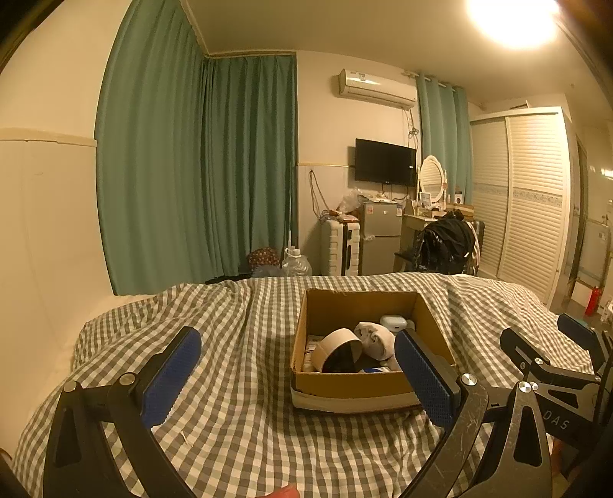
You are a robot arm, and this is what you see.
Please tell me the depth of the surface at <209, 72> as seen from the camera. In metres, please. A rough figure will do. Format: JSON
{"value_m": 1.73}

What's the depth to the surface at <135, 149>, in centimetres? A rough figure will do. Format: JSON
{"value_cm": 85}

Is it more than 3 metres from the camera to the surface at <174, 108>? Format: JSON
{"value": false}

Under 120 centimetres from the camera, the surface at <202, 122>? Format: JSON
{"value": false}

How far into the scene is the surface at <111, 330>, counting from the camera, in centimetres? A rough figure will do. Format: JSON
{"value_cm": 41}

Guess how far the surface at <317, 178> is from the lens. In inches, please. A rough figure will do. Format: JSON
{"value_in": 89}

